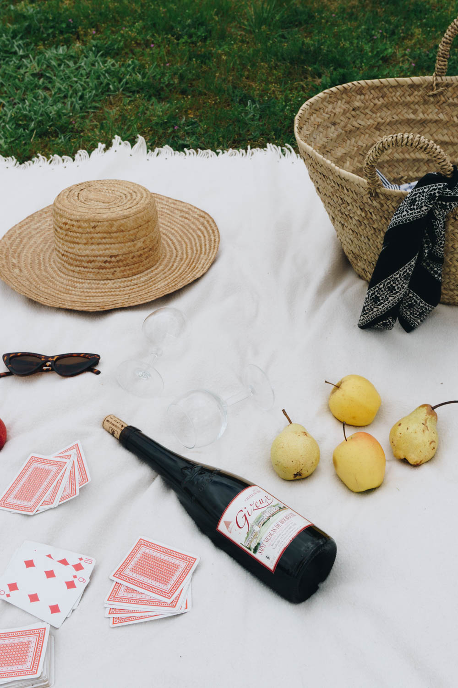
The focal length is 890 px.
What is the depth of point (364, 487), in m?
0.98
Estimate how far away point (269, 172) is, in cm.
161.1
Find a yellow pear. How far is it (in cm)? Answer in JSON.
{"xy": [294, 452], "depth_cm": 99.4}
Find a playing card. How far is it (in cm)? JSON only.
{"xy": [155, 569], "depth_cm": 90.8}
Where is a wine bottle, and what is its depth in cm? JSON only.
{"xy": [241, 518], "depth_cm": 89.7}
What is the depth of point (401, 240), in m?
1.08
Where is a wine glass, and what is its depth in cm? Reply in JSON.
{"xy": [214, 410], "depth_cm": 99.2}
